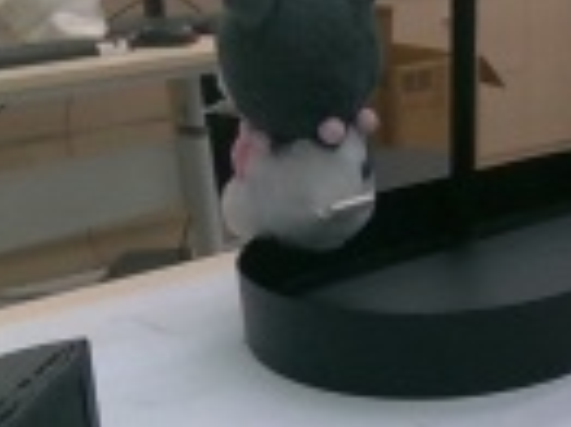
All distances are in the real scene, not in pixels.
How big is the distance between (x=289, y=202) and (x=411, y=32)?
2.720 m

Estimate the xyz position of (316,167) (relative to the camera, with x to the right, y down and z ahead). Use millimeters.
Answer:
(13, -16, 360)

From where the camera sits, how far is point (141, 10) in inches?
85.66

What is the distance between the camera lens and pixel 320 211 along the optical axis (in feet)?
1.190

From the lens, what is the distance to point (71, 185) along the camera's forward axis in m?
1.964

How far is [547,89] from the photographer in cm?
323.8

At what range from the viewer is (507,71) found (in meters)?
3.145

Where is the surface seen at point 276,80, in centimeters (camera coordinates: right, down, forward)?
(-0.1, -4.6, 35.0)

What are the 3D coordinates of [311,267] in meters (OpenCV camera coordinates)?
(0.012, 0.024, 0.416)

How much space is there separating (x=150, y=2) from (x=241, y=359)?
6.004 ft

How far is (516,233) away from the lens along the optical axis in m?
0.465

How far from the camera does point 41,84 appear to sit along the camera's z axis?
4.748 feet

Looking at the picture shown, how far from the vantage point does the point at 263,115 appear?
35.9 centimetres

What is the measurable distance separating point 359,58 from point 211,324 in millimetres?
122

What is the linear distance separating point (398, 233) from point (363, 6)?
121 millimetres

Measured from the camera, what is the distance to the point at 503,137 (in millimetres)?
3174
